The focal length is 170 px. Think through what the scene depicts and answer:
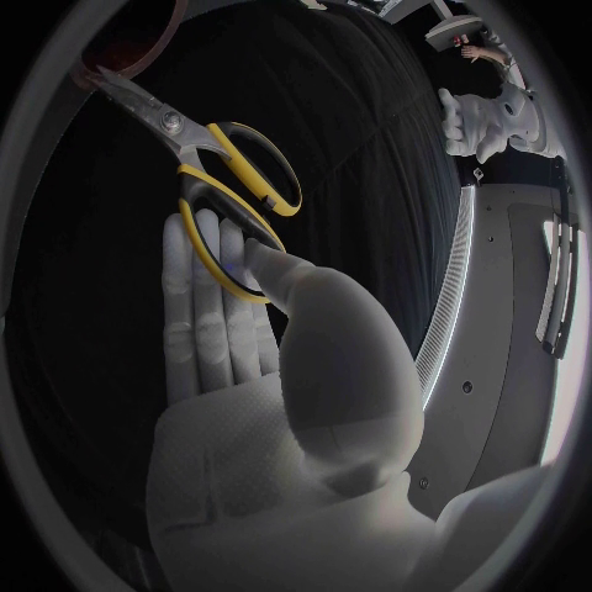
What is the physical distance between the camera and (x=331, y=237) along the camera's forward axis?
0.613 meters

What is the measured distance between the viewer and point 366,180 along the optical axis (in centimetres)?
66.5

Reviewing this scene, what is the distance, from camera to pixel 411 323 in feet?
3.486

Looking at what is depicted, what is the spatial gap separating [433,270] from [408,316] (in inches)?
21.92

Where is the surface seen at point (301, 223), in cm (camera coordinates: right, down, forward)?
(3.4, -19.5, 54.7)

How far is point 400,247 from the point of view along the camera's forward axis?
2.819 ft

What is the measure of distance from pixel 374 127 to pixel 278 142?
600mm

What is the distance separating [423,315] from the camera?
117.6 centimetres

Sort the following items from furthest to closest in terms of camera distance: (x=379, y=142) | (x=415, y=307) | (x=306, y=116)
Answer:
(x=415, y=307), (x=379, y=142), (x=306, y=116)

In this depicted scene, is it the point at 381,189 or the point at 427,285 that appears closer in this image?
the point at 381,189

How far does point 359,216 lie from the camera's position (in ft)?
2.197

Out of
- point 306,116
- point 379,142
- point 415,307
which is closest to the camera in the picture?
point 306,116

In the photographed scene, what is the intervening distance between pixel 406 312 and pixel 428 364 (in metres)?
0.505

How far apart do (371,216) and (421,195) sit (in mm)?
695

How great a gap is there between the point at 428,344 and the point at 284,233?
4.825 feet

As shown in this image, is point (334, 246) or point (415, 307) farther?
point (415, 307)

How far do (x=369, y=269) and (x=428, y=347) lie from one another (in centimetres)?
102.4

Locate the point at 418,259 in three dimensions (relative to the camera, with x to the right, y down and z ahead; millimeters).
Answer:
(937, -209, 1004)

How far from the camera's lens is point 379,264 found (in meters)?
0.778

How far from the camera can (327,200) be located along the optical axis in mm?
581

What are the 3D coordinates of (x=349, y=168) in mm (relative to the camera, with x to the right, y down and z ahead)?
(248, -435, 608)

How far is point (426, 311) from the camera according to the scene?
1.195 metres

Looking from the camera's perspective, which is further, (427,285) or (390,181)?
(427,285)
